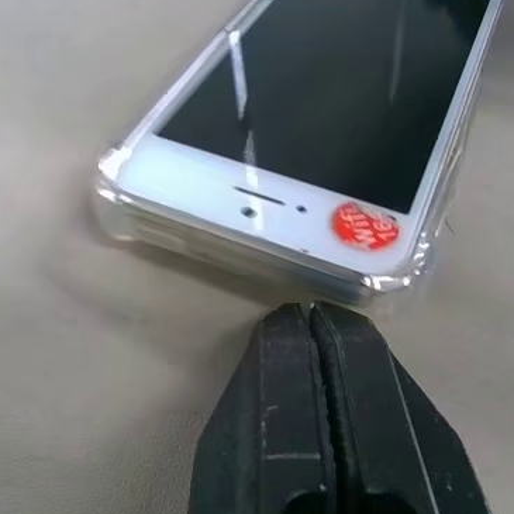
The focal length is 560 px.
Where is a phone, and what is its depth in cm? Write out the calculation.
Pixel: (300, 149)
Endpoints: (188, 69), (459, 145)
Size in pixels = √((459 - 188)² + (145 - 69)²) = 281 px
Real size ≈ 6.1 cm
Depth = focal length × real size / size in pixels = 560 × 6.1 / 281 = 12.2 cm
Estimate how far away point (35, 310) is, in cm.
10.2
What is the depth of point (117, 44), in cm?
14.2
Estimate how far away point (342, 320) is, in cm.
8.1
